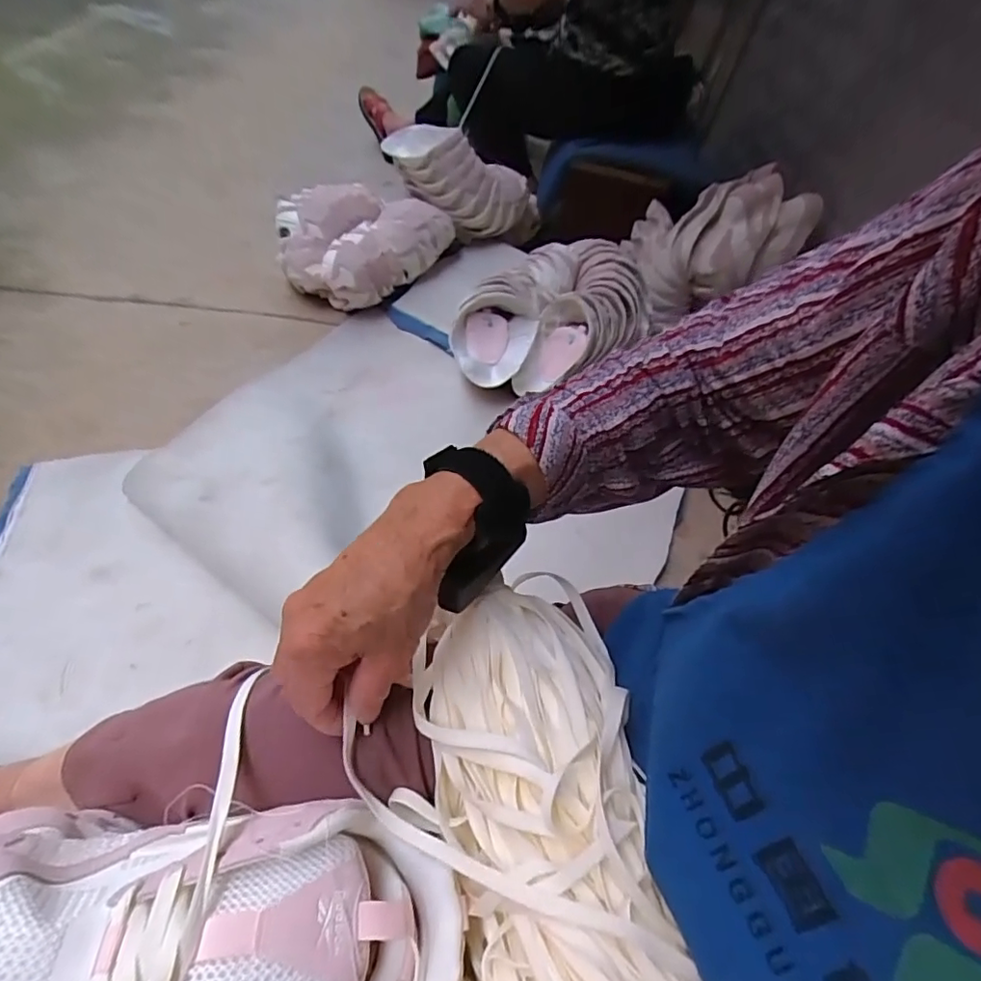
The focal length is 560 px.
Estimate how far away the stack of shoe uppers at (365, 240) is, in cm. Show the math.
Edges: (279, 238), (455, 238)
Actual span ≈ 40.4 cm
Span in the image = 455 - 279 = 176 px
Depth = focal length × actual span / span in the image = 560 × 40.4 / 176 = 128.5 cm
